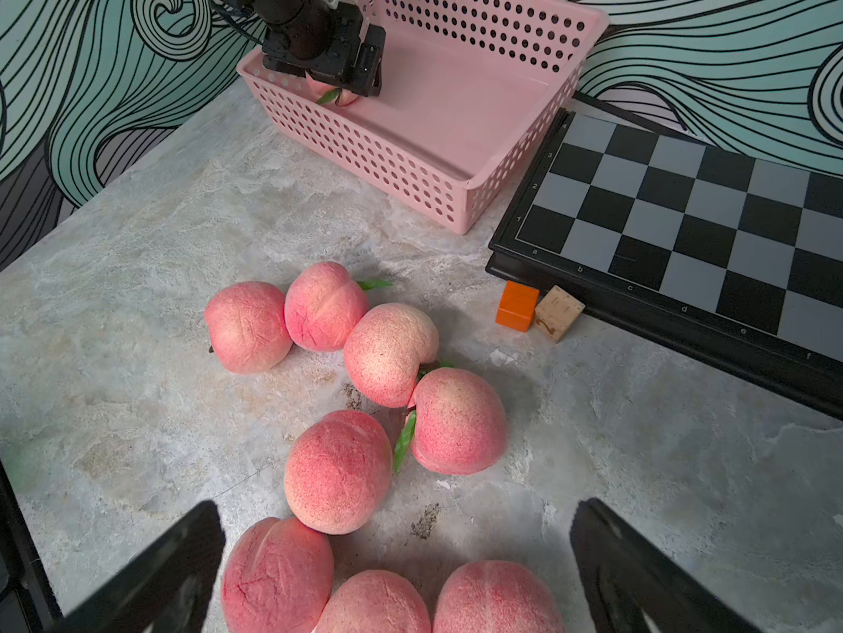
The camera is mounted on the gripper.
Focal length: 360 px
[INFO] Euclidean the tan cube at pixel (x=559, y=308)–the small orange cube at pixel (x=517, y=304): 3.4 centimeters
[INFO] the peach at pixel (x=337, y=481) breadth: 7.1 centimeters
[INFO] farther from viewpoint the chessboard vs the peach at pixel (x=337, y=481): the chessboard
